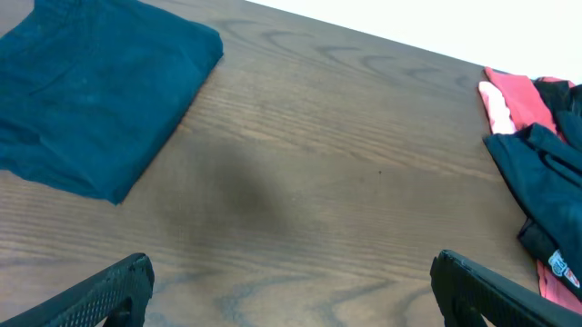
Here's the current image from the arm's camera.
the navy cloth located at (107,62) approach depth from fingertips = 33.8 centimetres.
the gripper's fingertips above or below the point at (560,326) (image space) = Above.
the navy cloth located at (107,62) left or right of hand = Left.
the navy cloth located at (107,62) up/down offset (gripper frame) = Up: 2.3 centimetres.
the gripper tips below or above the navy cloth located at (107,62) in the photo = Below.
